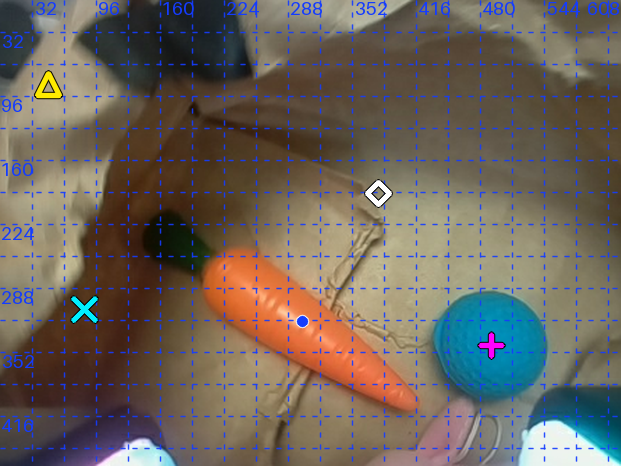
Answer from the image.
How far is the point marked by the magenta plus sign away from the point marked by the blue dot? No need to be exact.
Around 0.07m, point to point.
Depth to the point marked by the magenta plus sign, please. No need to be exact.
Its depth is about 0.16m.
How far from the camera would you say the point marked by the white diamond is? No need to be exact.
Roughly 0.20m.
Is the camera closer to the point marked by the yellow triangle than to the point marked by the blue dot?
yep
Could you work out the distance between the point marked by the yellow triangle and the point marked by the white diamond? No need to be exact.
That's roughly 0.13m.
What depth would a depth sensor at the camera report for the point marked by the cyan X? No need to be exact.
Estimated at 0.19m.
